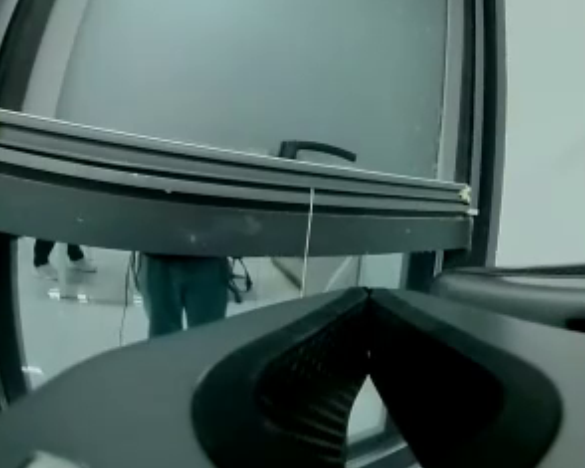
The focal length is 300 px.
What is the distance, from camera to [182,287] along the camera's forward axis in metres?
0.52

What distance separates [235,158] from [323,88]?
0.709 feet

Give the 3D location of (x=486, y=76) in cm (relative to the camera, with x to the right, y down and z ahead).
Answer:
(44.1, -34.8, 52.6)

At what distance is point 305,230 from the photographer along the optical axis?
481mm

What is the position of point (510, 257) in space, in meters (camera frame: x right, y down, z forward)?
(0.514, 0.085, 0.620)

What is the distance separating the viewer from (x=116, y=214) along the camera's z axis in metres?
0.39

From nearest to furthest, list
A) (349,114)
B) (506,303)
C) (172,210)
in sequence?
(506,303)
(172,210)
(349,114)

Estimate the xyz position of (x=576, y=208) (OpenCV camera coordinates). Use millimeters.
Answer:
(596, -18, 470)

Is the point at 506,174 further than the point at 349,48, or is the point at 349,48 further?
the point at 506,174

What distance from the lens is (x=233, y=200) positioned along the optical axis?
1.410ft

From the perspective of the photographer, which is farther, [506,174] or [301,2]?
[506,174]

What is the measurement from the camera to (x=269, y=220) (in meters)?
0.46

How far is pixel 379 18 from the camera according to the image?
0.48 m

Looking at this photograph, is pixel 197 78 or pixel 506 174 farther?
pixel 506 174

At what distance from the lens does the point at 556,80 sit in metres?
0.46

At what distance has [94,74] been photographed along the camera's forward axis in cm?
38.9

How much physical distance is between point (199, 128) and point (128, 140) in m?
0.12

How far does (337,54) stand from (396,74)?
0.468 feet

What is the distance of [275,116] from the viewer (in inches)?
18.93

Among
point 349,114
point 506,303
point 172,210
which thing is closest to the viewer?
point 506,303

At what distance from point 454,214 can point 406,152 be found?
0.17 m

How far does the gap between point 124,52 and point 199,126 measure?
16.6cm

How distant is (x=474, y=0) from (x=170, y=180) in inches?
30.48
